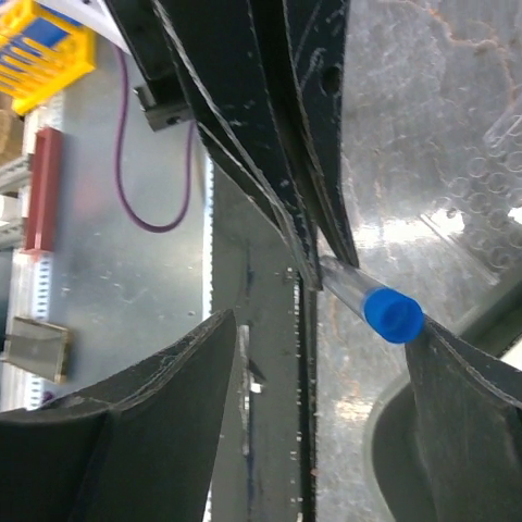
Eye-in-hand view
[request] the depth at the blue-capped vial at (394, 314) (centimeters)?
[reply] ~11.3cm
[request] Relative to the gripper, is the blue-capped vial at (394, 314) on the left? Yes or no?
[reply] no
